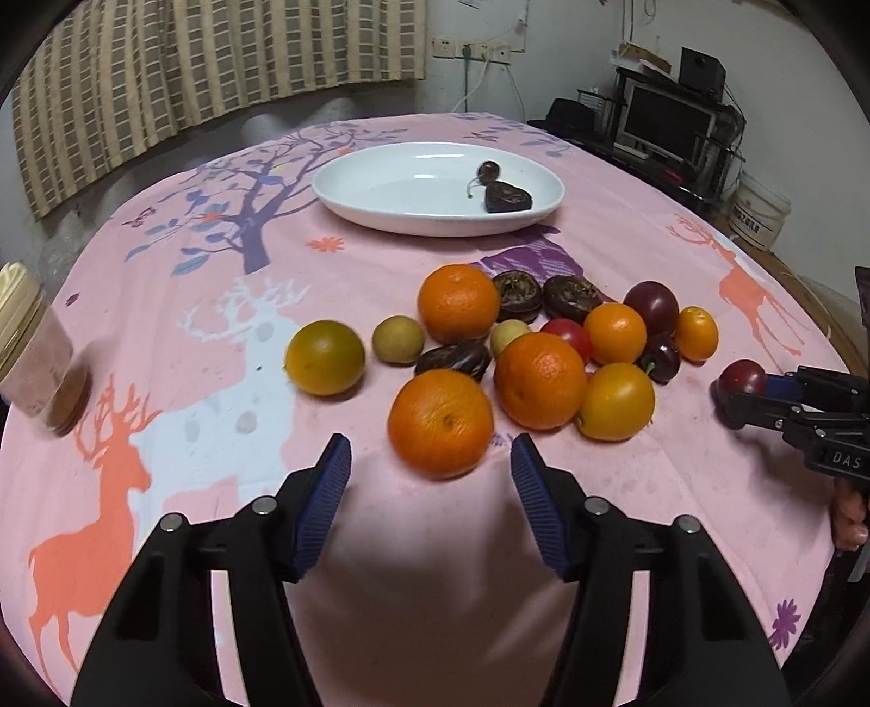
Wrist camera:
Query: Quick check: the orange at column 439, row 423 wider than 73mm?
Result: No
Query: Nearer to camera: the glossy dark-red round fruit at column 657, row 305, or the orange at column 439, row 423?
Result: The orange
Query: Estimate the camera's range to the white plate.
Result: Around 331mm
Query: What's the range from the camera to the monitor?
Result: Around 897mm
